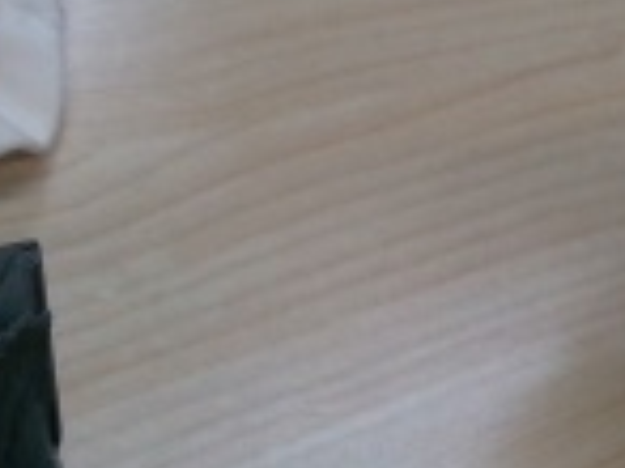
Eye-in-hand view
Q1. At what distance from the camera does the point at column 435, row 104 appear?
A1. around 0.233 m

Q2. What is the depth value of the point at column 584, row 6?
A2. around 0.277 m

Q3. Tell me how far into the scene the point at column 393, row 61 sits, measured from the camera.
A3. around 0.240 m

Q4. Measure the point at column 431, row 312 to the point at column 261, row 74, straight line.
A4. around 0.074 m

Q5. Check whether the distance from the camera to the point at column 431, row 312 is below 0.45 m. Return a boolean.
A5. true

